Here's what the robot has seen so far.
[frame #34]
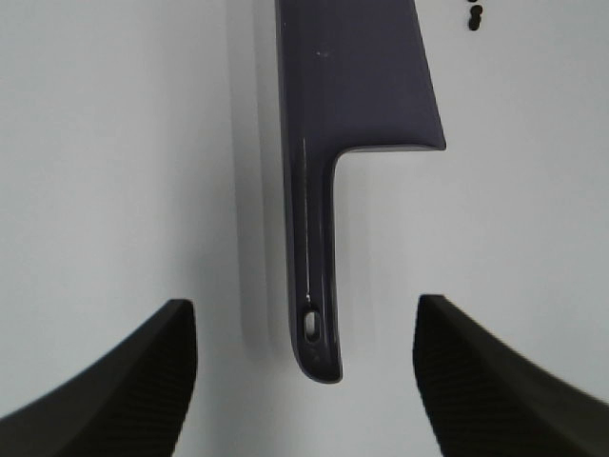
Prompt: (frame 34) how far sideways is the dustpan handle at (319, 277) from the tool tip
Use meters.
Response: Close to 0.013 m to the right.

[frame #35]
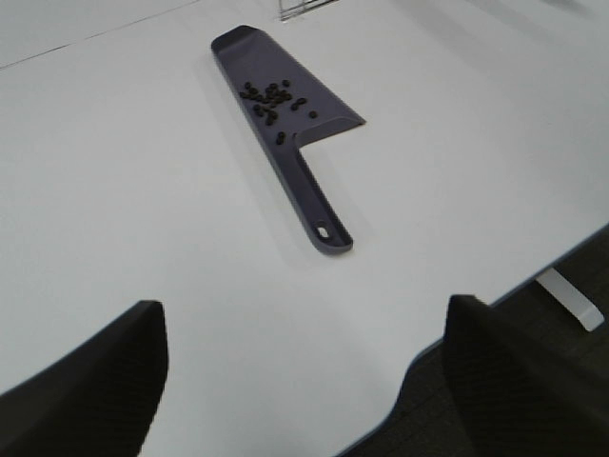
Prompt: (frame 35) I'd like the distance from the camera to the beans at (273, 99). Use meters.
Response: I'd say 0.496 m.

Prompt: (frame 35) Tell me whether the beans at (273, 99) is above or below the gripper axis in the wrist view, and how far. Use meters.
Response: Just 0.003 m up.

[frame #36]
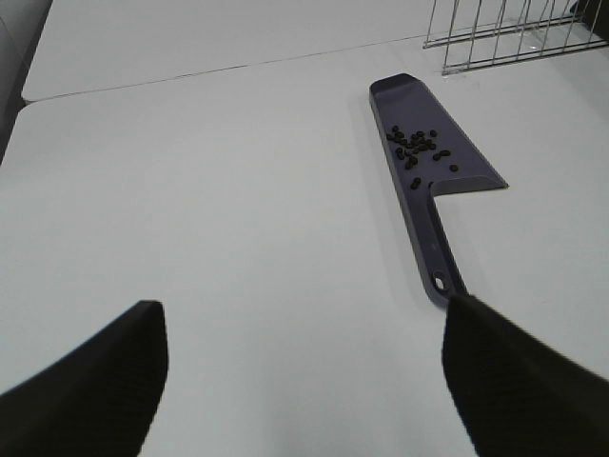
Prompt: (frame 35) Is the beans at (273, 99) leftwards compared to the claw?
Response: Yes.

